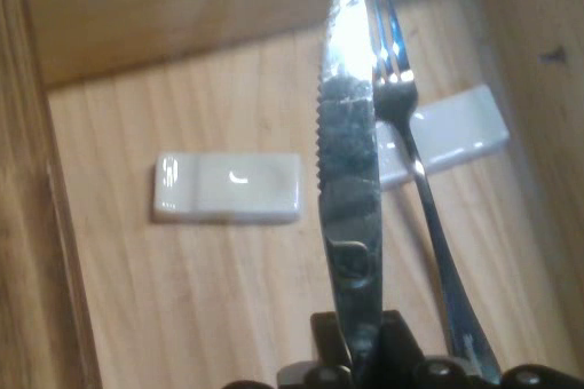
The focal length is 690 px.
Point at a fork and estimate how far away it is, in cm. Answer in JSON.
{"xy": [396, 92], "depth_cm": 35.9}
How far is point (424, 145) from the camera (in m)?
0.36
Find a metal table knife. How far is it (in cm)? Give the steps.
Pixel: (350, 212)
Edge pixels: (319, 184), (378, 183)
Size in the image = √((378 - 319)² + (184 - 183)²) = 59 px
Real size ≈ 1.4 cm
Distance = focal length × real size / size in the image = 690 × 1.4 / 59 = 16.4 cm
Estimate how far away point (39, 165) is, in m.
0.26
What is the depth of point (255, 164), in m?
0.36
